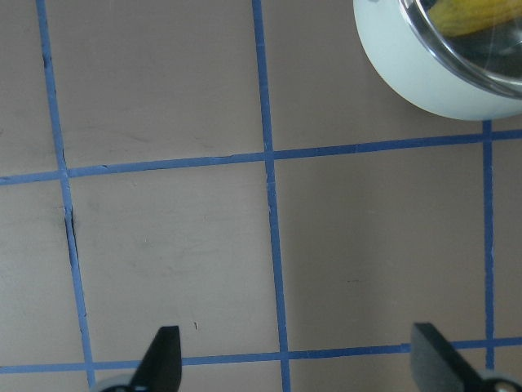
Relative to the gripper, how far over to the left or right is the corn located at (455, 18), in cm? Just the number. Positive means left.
-15.6
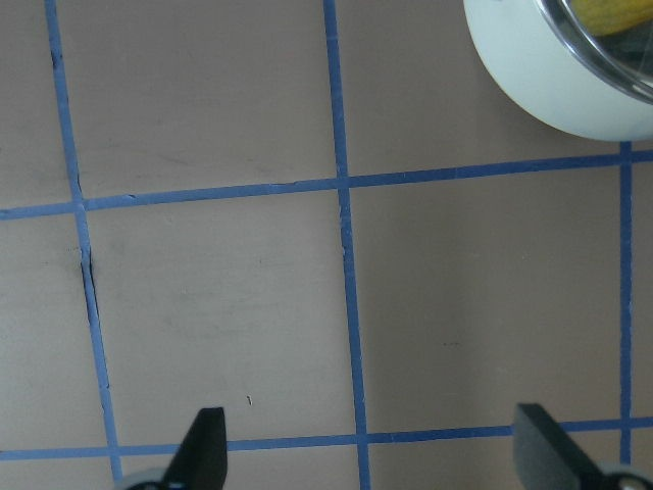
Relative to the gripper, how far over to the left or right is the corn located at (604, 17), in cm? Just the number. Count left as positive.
-17.7
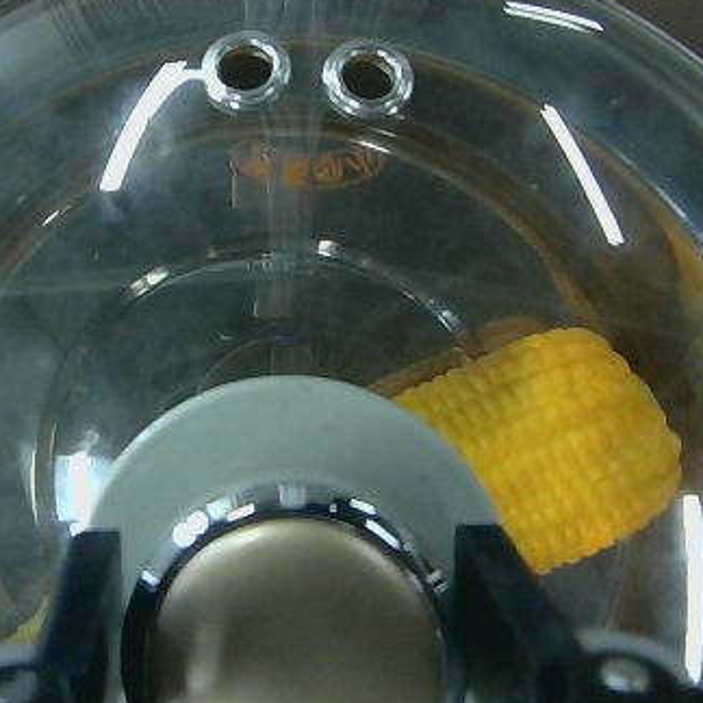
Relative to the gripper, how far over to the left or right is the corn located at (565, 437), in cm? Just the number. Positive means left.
-6.7
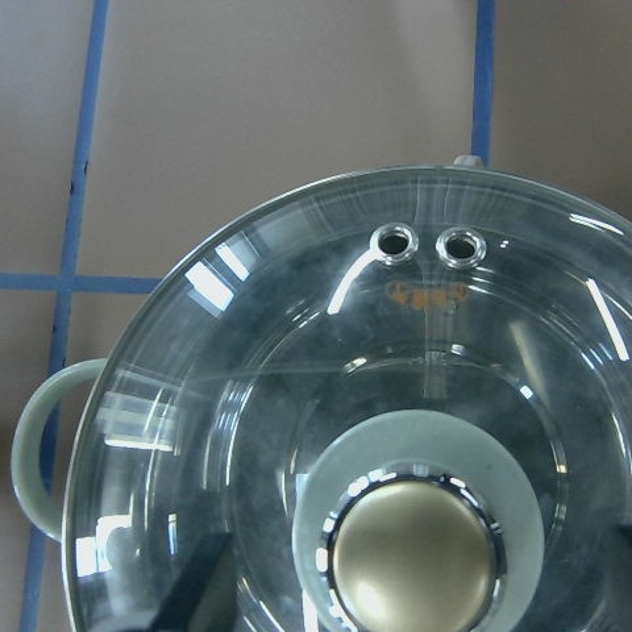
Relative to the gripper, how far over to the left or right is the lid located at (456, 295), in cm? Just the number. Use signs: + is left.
-1.7
